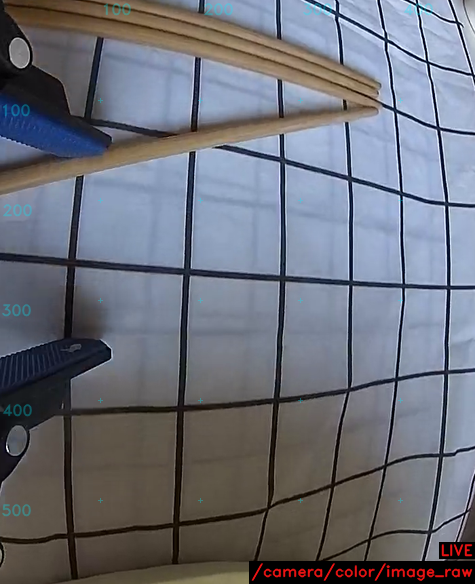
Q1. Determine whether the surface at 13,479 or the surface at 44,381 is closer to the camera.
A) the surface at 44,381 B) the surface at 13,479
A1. A) the surface at 44,381

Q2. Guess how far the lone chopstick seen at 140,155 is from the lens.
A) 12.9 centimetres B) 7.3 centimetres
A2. A) 12.9 centimetres

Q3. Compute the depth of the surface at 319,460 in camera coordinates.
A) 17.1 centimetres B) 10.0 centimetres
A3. A) 17.1 centimetres

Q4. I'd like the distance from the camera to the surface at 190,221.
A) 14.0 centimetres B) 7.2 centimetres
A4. A) 14.0 centimetres

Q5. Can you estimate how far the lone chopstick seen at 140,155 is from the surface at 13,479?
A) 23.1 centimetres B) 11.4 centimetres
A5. B) 11.4 centimetres

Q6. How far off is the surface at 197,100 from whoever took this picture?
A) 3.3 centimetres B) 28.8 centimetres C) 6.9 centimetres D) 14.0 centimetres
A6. D) 14.0 centimetres

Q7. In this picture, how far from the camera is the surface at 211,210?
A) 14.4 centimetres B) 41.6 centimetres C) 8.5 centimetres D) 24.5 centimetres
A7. A) 14.4 centimetres

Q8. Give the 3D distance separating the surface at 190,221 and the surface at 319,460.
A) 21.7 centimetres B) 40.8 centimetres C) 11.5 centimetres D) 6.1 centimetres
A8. C) 11.5 centimetres

